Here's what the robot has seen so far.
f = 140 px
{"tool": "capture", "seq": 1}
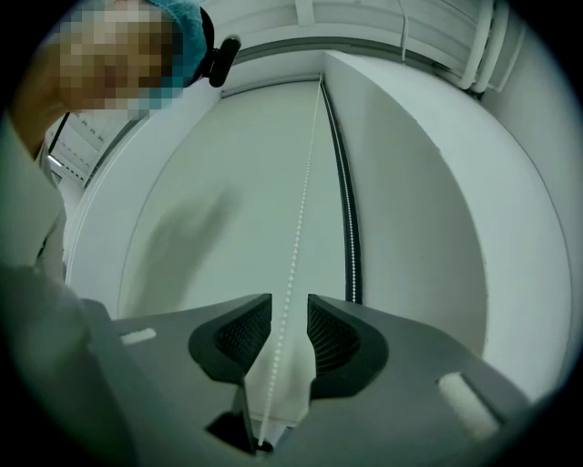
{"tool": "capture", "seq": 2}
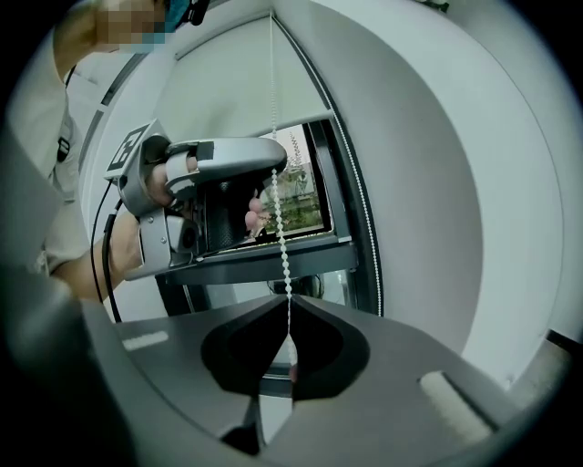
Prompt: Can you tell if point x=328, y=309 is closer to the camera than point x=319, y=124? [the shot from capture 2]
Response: yes

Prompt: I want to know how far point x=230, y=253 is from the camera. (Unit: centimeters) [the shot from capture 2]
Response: roughly 38.2cm

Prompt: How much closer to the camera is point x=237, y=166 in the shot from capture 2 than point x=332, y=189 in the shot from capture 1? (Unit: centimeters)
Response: 20.0cm

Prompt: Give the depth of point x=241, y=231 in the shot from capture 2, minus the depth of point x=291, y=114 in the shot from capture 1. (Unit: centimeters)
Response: -31.3cm

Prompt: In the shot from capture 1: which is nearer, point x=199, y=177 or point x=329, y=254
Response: point x=329, y=254

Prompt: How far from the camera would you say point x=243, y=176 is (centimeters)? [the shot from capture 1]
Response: roughly 35.3cm

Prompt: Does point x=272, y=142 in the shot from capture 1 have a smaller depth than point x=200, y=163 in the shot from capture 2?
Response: no

